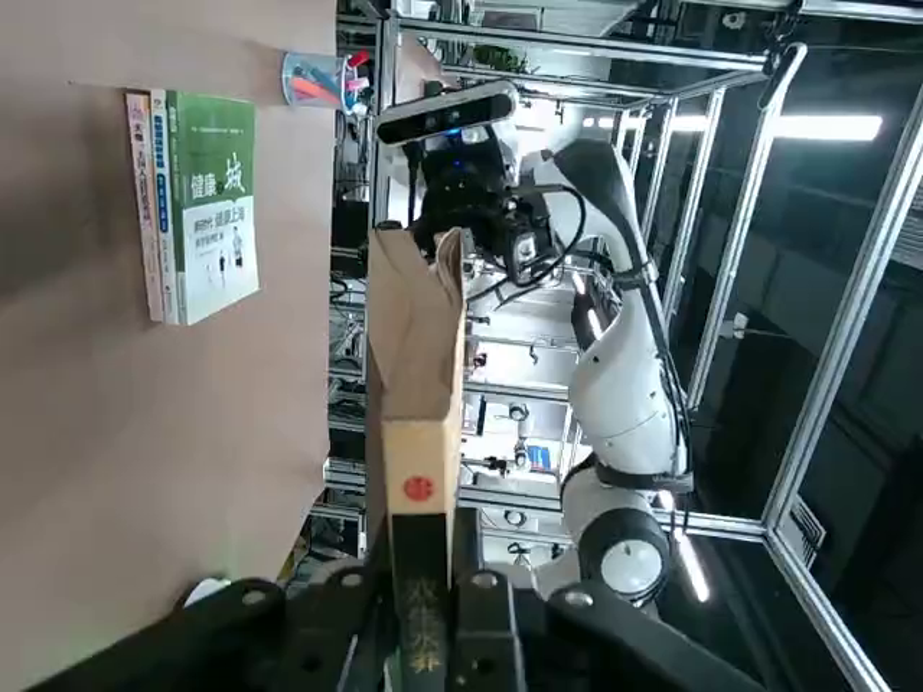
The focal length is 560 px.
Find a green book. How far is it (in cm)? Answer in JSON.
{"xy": [212, 129], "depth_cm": 59.7}
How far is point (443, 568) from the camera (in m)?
0.11
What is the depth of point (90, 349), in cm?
51.9
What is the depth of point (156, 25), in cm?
55.6
